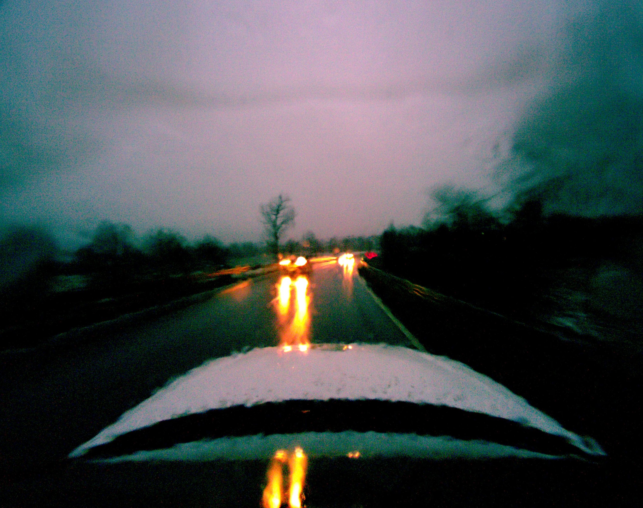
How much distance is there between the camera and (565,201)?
5.42m

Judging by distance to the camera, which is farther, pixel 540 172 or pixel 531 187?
pixel 540 172

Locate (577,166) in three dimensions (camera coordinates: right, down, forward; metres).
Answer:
(5.76, -1.95, 5.51)

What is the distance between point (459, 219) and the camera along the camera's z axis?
38.3 feet

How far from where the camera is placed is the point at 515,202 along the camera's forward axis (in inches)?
262

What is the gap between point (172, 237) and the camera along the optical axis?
19.4m

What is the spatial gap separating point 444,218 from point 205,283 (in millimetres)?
12423

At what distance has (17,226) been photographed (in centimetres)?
3105

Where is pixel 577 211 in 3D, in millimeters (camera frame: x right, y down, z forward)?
(5589, -906, 5337)

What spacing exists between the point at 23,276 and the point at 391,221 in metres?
50.8

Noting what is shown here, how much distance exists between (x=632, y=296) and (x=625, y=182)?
223 cm

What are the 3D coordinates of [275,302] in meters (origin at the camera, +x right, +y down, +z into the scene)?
(-1.67, 1.62, 7.89)

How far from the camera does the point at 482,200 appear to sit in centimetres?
1057

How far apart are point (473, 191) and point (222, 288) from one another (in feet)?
44.2

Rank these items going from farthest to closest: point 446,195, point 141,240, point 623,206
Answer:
point 141,240, point 446,195, point 623,206

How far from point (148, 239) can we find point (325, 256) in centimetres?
3374

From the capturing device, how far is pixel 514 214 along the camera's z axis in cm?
710

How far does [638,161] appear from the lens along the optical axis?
4.97m

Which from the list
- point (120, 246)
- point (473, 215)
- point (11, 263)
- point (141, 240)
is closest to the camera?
point (473, 215)

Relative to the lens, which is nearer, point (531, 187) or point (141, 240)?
point (531, 187)

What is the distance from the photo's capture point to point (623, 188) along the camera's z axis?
473 cm

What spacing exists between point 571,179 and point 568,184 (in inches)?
13.1

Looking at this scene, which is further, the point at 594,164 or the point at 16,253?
the point at 16,253
